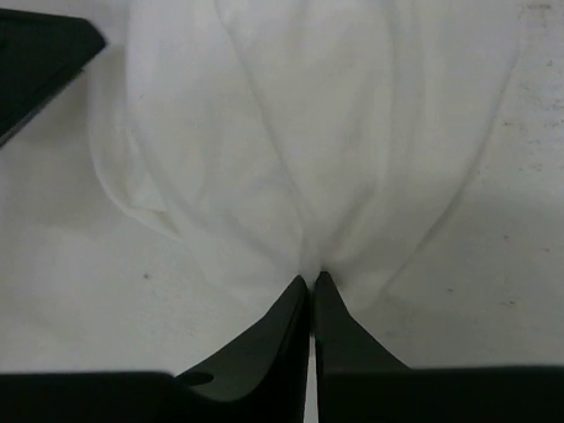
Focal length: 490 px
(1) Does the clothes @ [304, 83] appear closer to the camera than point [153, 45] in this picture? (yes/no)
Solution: Yes.
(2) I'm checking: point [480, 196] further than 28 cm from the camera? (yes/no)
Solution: No.
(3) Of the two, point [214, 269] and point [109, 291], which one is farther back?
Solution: Point [109, 291].
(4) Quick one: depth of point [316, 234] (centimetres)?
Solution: ~16.8 cm.
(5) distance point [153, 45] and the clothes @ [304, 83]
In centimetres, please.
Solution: ~7.5 cm.
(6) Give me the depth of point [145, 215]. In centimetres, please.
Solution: ~22.2 cm.
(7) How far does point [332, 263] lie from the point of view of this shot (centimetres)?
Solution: ~16.6 cm.
